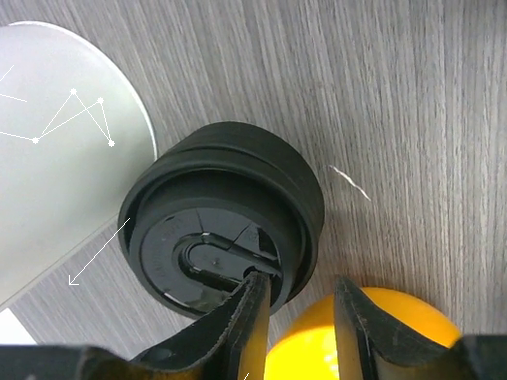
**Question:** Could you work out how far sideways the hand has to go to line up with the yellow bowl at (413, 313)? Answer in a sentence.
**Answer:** I need to move sideways to line up with the yellow bowl at (413, 313), and the move is 5.2 cm to the right.

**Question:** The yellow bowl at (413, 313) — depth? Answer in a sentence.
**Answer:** The camera sees the yellow bowl at (413, 313) at a depth of 17.8 cm.

